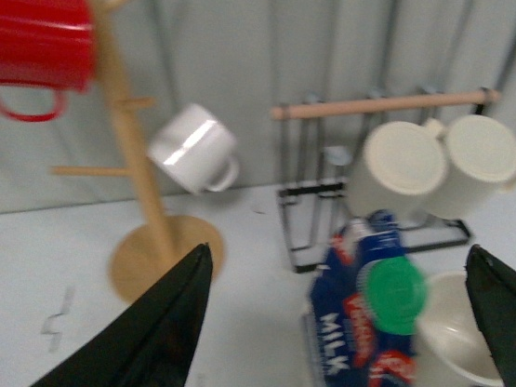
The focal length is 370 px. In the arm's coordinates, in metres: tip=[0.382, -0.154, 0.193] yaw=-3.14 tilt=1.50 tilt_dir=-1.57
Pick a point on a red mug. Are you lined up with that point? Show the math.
Red mug: pixel (42, 33)
Spot straight below the gripper: below the image
Offset right in the image: about -0.157 m
Offset up in the image: about 0.147 m
Image right, in the arm's axes = (cos(yaw), sin(yaw)) = (cos(-3.14), sin(-3.14)) = (-1.000, -0.002)
Image up, in the arm's axes = (-sin(yaw), cos(yaw)) = (0.002, -1.000)
Move = offset right * image right + offset up * image up = -0.157 * (-1.000, -0.002) + 0.147 * (0.002, -1.000) = (0.157, -0.147) m
Goal = tip + move = (0.382, -0.154) + (0.157, -0.147) = (0.539, -0.301) m
Distance to move = sqrt(0.157^2 + (-0.147)^2) = 0.215 m
Lined up (within 0.02 m)? 0.215 >= 0.02, so no
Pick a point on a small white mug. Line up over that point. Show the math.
Small white mug: pixel (192, 151)
Spot straight below the gripper: below the image
Offset right in the image: about -0.099 m
Offset up in the image: about 0.218 m
Image right, in the arm's axes = (cos(yaw), sin(yaw)) = (cos(-3.14), sin(-3.14)) = (-1.000, -0.002)
Image up, in the arm's axes = (-sin(yaw), cos(yaw)) = (0.002, -1.000)
Move = offset right * image right + offset up * image up = -0.099 * (-1.000, -0.002) + 0.218 * (0.002, -1.000) = (0.099, -0.218) m
Goal = tip + move = (0.382, -0.154) + (0.099, -0.218) = (0.481, -0.372) m
Distance to move = sqrt(0.099^2 + (-0.218)^2) = 0.239 m
Lined up before moving (within 0.02 m)? 0.239 >= 0.02, so no
